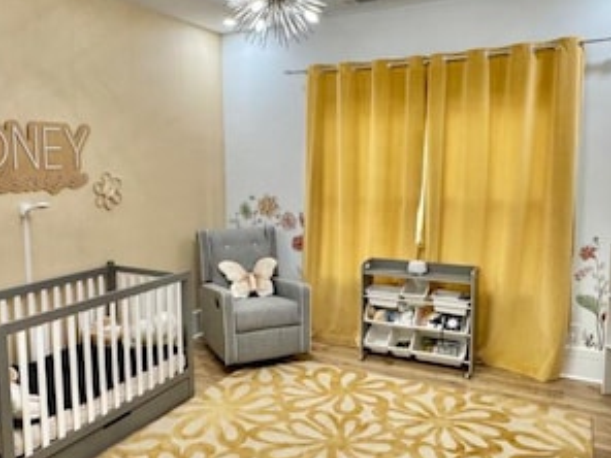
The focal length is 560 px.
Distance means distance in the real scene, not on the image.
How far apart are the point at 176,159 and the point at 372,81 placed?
157cm

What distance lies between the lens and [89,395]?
2628 millimetres

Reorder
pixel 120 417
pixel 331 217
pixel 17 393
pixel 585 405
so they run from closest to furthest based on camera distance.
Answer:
pixel 17 393, pixel 120 417, pixel 585 405, pixel 331 217

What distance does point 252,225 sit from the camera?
463 centimetres

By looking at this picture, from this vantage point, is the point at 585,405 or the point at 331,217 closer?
the point at 585,405

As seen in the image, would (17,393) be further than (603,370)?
No

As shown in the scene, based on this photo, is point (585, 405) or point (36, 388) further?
point (585, 405)

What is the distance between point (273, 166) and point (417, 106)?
1268 mm

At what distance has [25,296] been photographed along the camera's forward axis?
3.08 m

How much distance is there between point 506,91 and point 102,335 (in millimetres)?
2886

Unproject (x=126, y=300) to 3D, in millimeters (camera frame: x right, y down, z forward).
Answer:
(-960, 377, 2930)

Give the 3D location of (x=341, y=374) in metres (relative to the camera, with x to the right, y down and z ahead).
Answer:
(0.22, 0.95, 3.71)

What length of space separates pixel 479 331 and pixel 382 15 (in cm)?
234

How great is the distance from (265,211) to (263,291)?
2.77ft

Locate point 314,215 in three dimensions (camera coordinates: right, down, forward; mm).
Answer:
(58, -109, 4311)

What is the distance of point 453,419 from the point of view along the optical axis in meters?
3.12

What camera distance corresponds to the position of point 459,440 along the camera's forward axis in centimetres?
290

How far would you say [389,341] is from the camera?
13.3 feet

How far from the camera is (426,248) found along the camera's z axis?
13.2ft

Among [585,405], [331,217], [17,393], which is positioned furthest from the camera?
[331,217]

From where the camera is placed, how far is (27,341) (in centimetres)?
245

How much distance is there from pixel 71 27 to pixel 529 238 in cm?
317

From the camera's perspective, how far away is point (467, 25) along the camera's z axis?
150 inches
